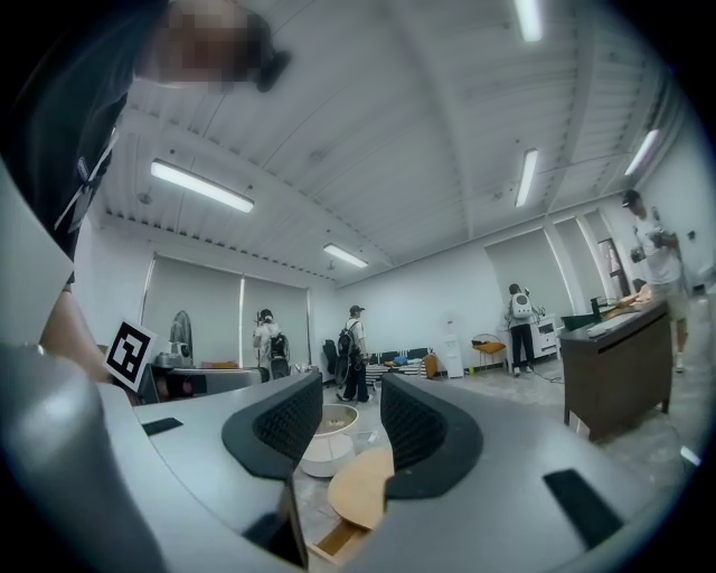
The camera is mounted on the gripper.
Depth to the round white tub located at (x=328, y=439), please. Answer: Its depth is about 2.8 feet.
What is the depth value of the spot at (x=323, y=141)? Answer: Maybe 4.3 feet.
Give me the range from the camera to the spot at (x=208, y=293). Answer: I'd estimate 8.1 feet.
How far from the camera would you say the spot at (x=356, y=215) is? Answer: The spot at (x=356, y=215) sits about 8.1 feet away.
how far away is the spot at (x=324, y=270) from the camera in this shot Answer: 14.0 feet, roughly.
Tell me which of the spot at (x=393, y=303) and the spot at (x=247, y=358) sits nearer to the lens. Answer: The spot at (x=247, y=358), it seems.
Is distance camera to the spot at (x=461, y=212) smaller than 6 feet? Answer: no
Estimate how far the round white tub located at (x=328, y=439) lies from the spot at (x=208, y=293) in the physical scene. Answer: 10.0 feet
